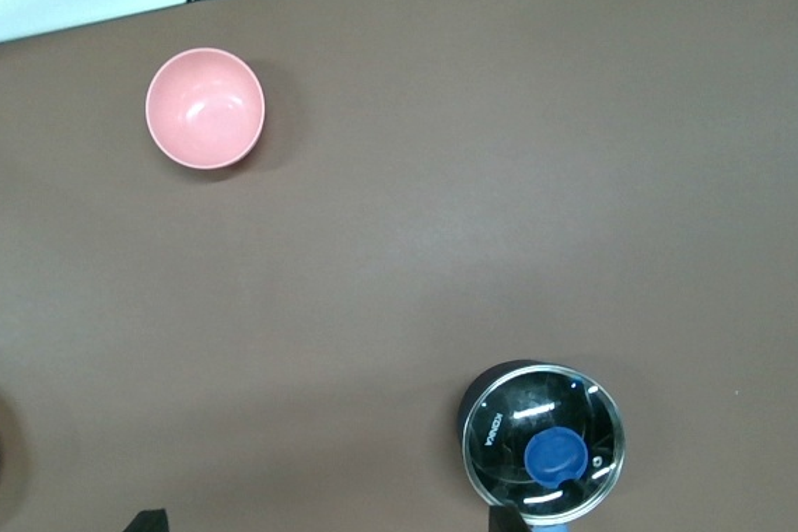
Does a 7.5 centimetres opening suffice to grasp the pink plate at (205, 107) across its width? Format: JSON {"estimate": false}
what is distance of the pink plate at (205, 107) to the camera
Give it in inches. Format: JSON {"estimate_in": 26.0}
